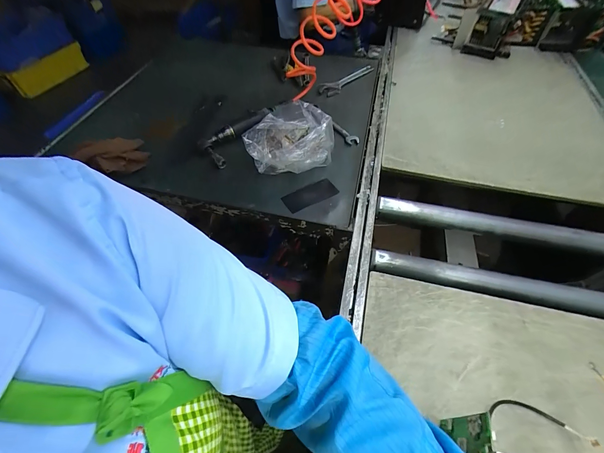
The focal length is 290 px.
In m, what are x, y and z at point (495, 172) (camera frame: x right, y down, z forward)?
(0.451, -0.125, 0.677)

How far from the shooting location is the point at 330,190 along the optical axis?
2.138 feet

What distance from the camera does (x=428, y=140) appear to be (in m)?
0.78

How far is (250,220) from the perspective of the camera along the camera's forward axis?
1.00 meters

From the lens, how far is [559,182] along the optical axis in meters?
0.66

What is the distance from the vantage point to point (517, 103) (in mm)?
842

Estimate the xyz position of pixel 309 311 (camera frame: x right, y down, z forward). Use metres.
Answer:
(0.007, 0.080, 0.275)

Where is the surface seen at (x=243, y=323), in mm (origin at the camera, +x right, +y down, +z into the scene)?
(-43, 72, 215)

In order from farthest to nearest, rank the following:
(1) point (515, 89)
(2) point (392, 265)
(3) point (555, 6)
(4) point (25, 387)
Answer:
(3) point (555, 6) → (1) point (515, 89) → (2) point (392, 265) → (4) point (25, 387)

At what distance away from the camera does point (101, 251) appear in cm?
15.5

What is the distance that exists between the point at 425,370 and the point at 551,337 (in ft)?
0.70

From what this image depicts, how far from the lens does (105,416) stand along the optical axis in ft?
0.48

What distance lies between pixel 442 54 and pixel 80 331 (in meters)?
1.27

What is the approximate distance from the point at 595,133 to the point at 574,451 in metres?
0.78

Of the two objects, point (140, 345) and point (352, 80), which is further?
point (352, 80)

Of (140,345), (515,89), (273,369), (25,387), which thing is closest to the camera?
(25,387)

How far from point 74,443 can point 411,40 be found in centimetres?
130.3

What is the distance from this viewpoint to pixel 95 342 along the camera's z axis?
0.486ft

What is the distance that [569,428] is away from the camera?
0.39 meters

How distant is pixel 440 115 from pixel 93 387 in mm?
917

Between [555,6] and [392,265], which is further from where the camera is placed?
[555,6]

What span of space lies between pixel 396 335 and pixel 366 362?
0.23 m

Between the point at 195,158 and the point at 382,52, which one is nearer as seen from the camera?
the point at 195,158
